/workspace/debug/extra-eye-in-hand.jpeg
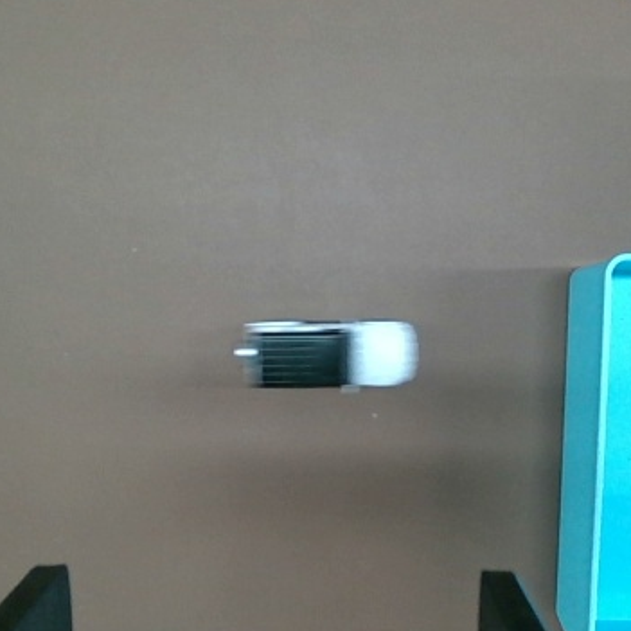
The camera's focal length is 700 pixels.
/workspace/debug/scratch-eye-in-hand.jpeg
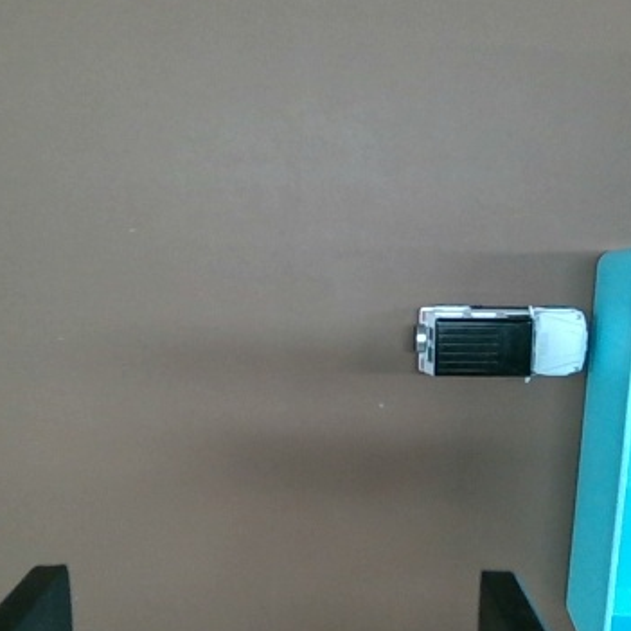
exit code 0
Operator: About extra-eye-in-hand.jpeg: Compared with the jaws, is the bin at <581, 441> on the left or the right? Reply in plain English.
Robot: My answer: right.
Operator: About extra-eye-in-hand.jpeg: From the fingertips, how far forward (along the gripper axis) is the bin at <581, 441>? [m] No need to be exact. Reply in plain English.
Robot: 0.35 metres from the fingertips.
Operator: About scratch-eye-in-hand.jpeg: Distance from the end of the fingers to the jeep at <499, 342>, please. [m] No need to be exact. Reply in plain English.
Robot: The jeep at <499, 342> is 0.37 metres away.
